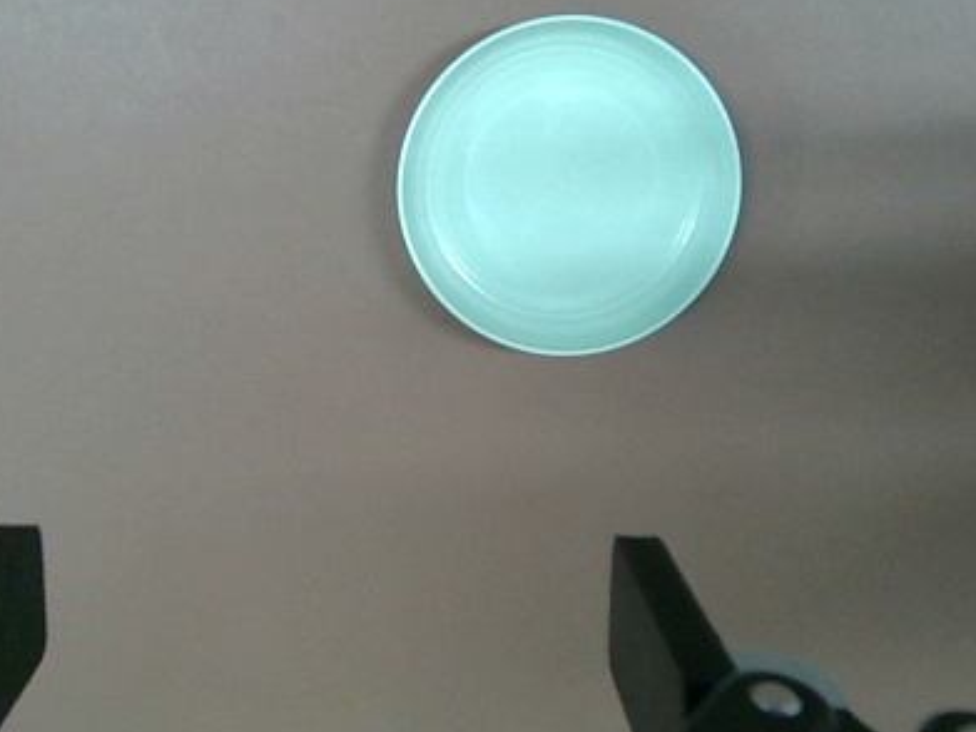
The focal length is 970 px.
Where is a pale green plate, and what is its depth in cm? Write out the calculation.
Location: (571, 158)
Opposite edges: (399, 185), (740, 185)
Apparent size = 740 - 399 = 341 px
Physical size ~ 18.2 cm
Depth = focal length * physical size / apparent size = 970 * 18.2 / 341 = 51.8 cm
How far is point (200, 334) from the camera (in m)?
0.56
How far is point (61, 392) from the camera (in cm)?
56.4
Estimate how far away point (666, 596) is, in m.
0.12
